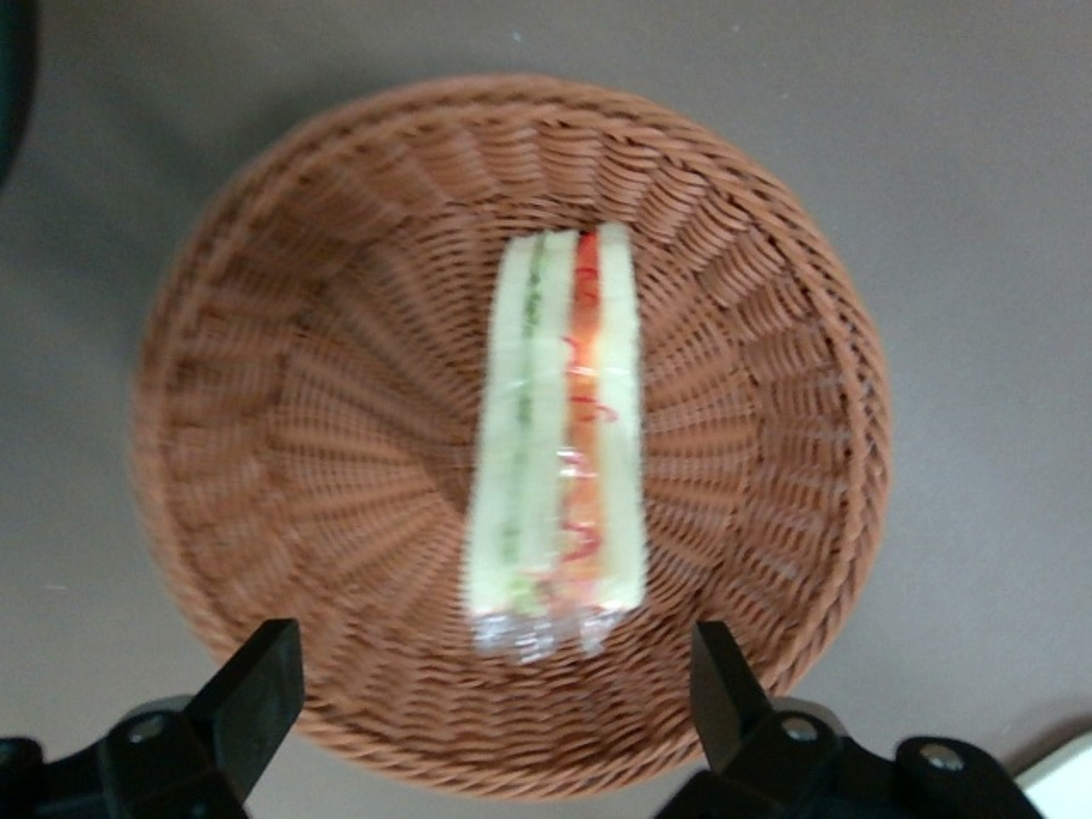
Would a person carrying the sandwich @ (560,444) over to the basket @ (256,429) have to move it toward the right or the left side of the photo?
left
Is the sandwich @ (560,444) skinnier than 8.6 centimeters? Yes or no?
Yes.
